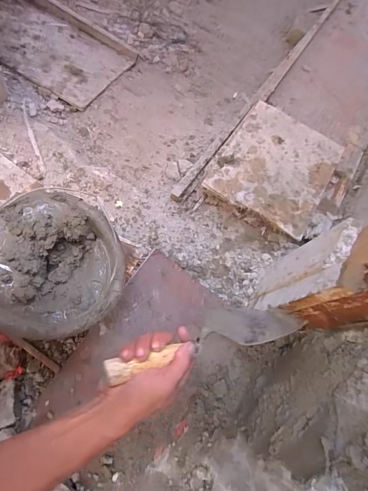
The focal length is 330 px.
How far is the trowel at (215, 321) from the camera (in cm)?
45.0
